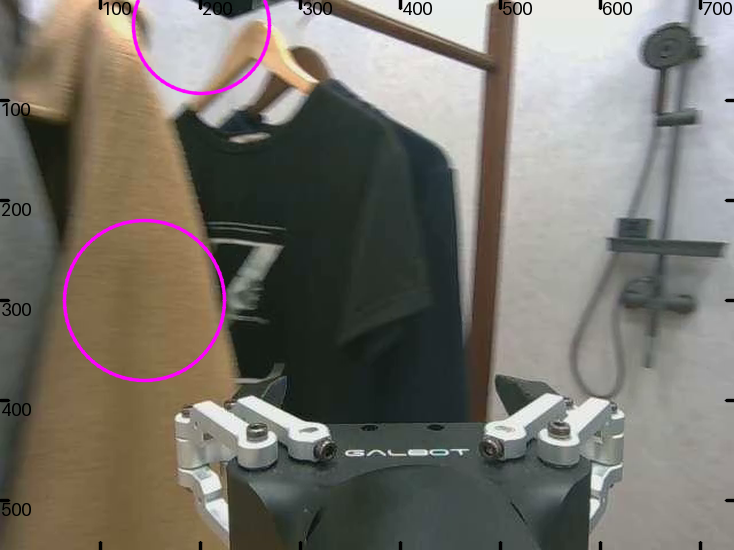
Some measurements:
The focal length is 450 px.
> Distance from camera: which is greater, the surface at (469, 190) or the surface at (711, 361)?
The surface at (469, 190)
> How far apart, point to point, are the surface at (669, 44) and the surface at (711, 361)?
0.9 m
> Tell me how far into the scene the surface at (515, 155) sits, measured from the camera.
1.5 m
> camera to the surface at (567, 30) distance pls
1.4 m
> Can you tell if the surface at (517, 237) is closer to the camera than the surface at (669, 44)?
No
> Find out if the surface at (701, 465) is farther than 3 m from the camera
No
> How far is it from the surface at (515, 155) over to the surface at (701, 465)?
1.1 m
